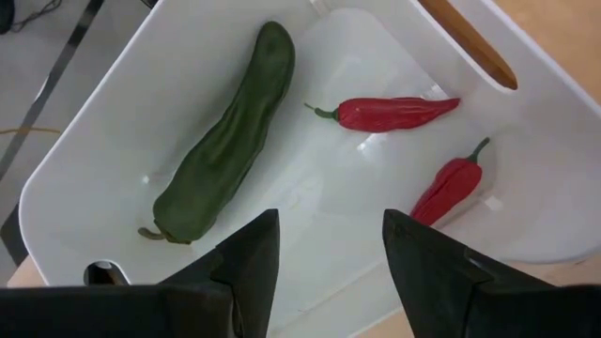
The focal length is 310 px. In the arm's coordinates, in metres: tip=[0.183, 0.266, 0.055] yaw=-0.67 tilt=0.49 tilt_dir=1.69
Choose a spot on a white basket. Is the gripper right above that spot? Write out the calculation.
White basket: pixel (332, 174)
Going straight down, the gripper lands at: (361, 206)
Offset right in the picture ≈ -0.015 m
Offset up in the picture ≈ 0.017 m
Picture right, in the arm's axes = (cos(yaw), sin(yaw)) = (cos(-0.67), sin(-0.67)) = (0.784, -0.621)
Picture up, in the arm's axes = (-sin(yaw), cos(yaw)) = (0.621, 0.784)
Move = offset right * picture right + offset up * picture up = -0.015 * (0.784, -0.621) + 0.017 * (0.621, 0.784) = (-0.001, 0.023) m
Goal = tip + move = (0.183, 0.266) + (-0.001, 0.023) = (0.182, 0.289) m
Length of the move = sqrt((-0.001)^2 + 0.023^2) = 0.023 m
Lined up (within 0.02 m)? 0.023 >= 0.02, so no
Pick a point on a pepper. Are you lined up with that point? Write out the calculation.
Pepper: pixel (374, 115)
Going straight down, the gripper lands at: (361, 206)
Offset right in the picture ≈ 0.009 m
Offset up in the picture ≈ 0.047 m
Picture right, in the arm's axes = (cos(yaw), sin(yaw)) = (cos(-0.67), sin(-0.67)) = (0.784, -0.621)
Picture up, in the arm's axes = (-sin(yaw), cos(yaw)) = (0.621, 0.784)
Move = offset right * picture right + offset up * picture up = 0.009 * (0.784, -0.621) + 0.047 * (0.621, 0.784) = (0.036, 0.031) m
Goal = tip + move = (0.183, 0.266) + (0.036, 0.031) = (0.219, 0.297) m
Length of the move = sqrt(0.036^2 + 0.031^2) = 0.048 m
Lined up (within 0.02 m)? 0.048 >= 0.02, so no
